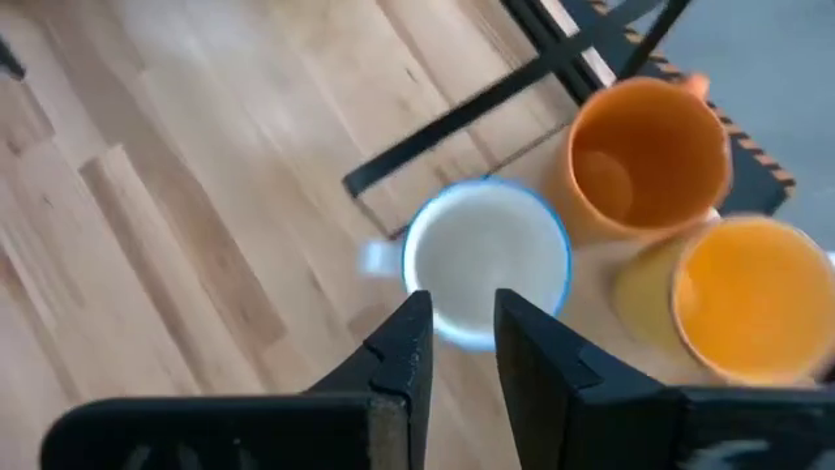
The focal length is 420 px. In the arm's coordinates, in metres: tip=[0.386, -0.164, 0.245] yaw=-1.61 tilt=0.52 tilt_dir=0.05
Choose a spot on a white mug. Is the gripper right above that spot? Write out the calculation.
White mug: at (485, 261)
Spot straight below the gripper: (456, 306)
Offset right in the image: about 0.017 m
Offset up in the image: about 0.025 m
Image right, in the arm's axes = (cos(yaw), sin(yaw)) = (cos(-1.61), sin(-1.61)) = (-0.039, -0.999)
Image up, in the arm's axes = (-sin(yaw), cos(yaw)) = (0.999, -0.039)
Move = offset right * image right + offset up * image up = 0.017 * (-0.039, -0.999) + 0.025 * (0.999, -0.039) = (0.024, -0.018) m
Goal = tip + move = (0.386, -0.164) + (0.024, -0.018) = (0.410, -0.182) m
Distance to move = sqrt(0.024^2 + (-0.018)^2) = 0.030 m
Lined up (within 0.02 m)? 0.030 >= 0.02, so no
